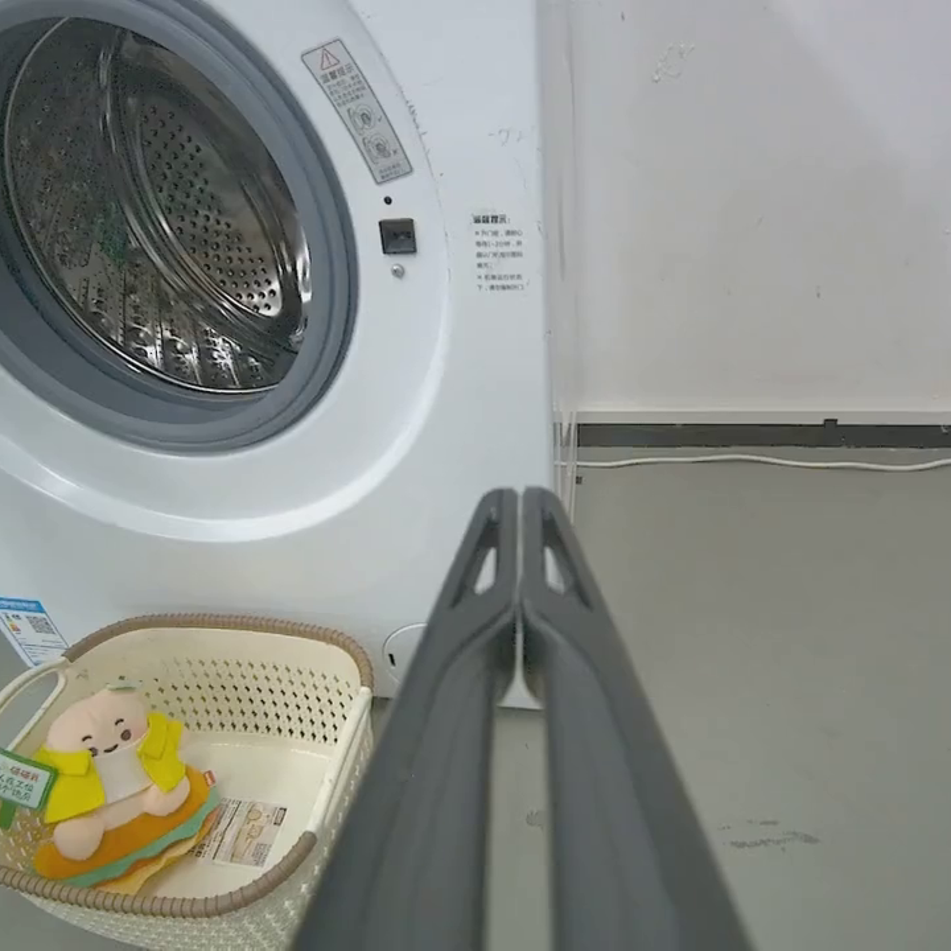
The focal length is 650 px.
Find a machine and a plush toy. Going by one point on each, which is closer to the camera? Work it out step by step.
Machine: pixel (192, 163), depth ~ 77.0 cm
Plush toy: pixel (127, 801), depth ~ 51.1 cm
Comparison: 51.1 < 77.0
Answer: plush toy
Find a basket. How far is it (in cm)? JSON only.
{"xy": [262, 682], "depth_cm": 61.5}
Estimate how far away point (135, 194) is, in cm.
78.7
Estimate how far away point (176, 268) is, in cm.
83.2
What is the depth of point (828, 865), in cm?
51.6
